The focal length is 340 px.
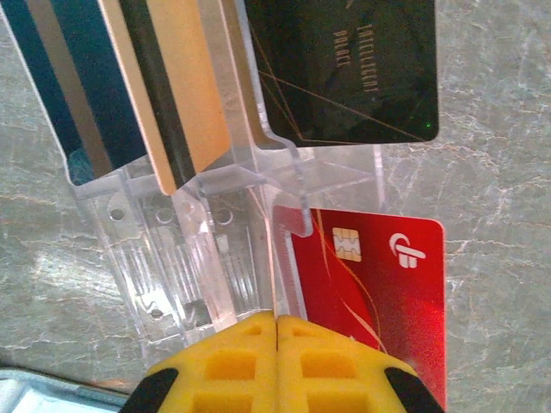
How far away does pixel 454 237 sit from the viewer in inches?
9.15

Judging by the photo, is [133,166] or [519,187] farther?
[519,187]

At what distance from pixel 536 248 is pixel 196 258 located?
25.6 centimetres

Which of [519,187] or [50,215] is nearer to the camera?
[50,215]

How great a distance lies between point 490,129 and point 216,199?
0.585 ft

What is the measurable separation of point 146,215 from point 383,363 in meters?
0.140

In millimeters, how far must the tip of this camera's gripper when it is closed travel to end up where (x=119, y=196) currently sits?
115

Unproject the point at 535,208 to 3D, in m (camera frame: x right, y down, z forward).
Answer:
(0.188, 0.004, 0.245)

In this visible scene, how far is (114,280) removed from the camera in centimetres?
17.8

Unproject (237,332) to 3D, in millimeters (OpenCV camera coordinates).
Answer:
(-10, 30, 79)

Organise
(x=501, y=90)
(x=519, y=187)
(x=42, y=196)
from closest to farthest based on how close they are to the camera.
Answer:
(x=42, y=196) → (x=501, y=90) → (x=519, y=187)

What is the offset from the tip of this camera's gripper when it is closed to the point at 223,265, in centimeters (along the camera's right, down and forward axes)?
(-3.1, -0.1, 9.2)

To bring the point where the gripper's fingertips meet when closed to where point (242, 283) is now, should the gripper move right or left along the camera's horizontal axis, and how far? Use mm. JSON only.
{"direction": "left", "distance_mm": 21}

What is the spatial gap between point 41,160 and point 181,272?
0.281 ft

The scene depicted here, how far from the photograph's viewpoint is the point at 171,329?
0.195m

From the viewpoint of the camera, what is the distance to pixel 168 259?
0.593 ft

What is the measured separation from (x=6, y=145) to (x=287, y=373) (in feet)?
0.523

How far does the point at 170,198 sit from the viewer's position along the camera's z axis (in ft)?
0.561

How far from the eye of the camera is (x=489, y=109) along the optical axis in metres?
0.209

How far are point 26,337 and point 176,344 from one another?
7.6 centimetres

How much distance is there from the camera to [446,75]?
7.66 inches

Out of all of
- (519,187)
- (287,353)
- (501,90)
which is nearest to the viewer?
(287,353)

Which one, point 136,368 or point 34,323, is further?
point 136,368

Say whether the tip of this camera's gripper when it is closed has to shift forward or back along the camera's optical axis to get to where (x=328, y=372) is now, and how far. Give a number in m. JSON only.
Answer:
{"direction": "back", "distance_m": 0.021}

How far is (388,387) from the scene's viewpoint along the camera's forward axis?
0.189 ft

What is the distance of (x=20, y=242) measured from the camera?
0.160 metres

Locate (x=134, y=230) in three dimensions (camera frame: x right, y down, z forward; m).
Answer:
(-0.074, 0.014, 0.173)
